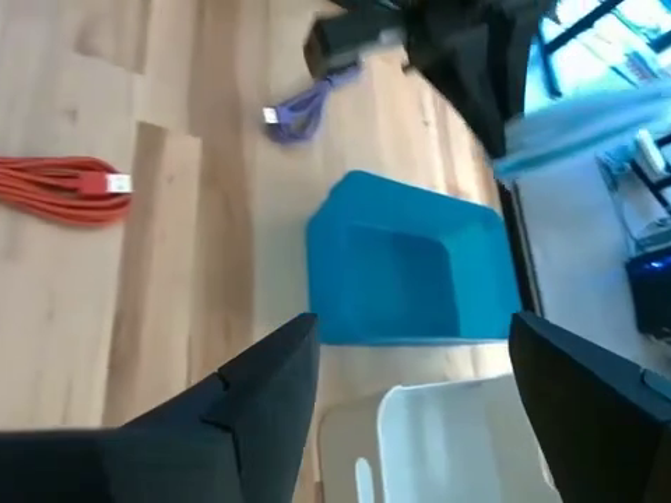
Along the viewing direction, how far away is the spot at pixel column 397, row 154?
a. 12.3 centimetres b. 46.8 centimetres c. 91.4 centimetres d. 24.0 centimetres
b
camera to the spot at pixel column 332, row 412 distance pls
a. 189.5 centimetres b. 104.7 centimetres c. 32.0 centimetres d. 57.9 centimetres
c
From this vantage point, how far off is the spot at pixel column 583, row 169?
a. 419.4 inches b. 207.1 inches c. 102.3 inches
c
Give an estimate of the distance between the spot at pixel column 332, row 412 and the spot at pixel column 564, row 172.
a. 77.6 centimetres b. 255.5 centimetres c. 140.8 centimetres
b
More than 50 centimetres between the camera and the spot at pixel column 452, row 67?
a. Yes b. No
b
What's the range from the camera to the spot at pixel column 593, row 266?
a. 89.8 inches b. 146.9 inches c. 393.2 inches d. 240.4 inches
a
